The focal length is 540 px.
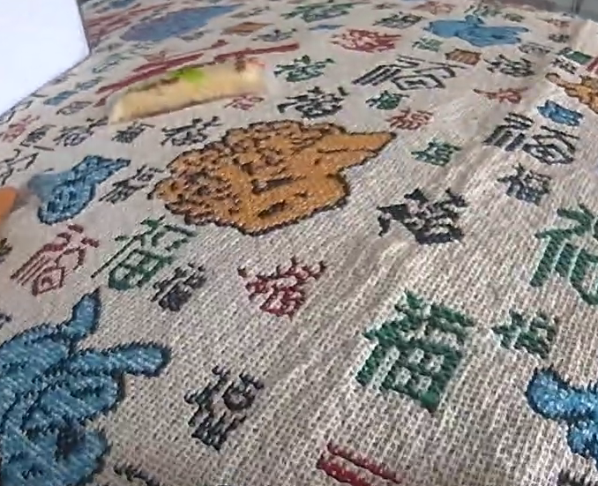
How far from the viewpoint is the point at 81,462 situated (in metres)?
0.134

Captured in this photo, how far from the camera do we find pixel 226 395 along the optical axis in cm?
14.5

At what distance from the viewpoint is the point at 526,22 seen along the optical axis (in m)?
0.386

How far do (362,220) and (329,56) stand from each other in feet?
0.601

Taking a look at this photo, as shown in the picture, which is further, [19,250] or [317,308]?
[19,250]

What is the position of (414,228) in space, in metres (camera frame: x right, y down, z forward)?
(0.041, -0.006, 0.190)

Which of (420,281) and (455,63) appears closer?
(420,281)

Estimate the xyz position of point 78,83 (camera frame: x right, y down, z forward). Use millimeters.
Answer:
(-174, -130, 391)

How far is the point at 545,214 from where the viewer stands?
191mm

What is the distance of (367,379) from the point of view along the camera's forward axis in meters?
0.143

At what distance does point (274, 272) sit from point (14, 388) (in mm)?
97

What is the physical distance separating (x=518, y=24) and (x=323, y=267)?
0.317 meters

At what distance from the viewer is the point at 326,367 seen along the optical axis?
5.82 inches

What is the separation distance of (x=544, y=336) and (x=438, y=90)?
17.7cm

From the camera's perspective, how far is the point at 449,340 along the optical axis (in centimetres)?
14.9

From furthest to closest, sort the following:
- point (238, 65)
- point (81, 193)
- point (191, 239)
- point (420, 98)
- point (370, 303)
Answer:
1. point (238, 65)
2. point (420, 98)
3. point (81, 193)
4. point (191, 239)
5. point (370, 303)

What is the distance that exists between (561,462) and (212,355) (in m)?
0.102

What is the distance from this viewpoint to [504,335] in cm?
14.8

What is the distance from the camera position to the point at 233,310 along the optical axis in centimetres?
17.1

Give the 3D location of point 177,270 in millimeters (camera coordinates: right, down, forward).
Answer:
(-43, 9, 191)

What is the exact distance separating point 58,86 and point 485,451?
1.330 feet

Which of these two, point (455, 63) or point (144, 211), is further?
point (455, 63)

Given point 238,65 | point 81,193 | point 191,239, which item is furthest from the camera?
point 238,65
